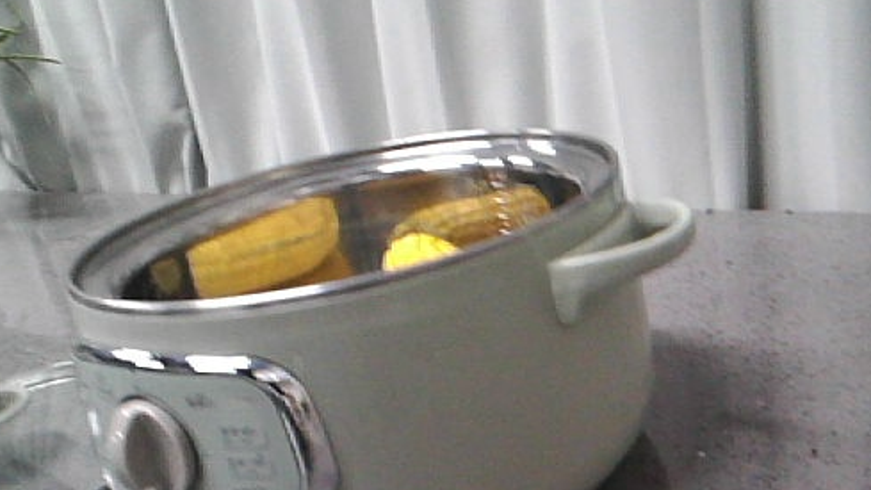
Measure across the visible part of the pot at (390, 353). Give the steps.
Actual size ≈ 22.8 cm
Edges: (91, 435), (642, 297)
Apparent size = √((642 - 91)² + (435 - 297)²) = 568 px
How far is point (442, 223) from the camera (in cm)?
47.4
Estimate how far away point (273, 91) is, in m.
0.93
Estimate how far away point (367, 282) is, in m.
0.28
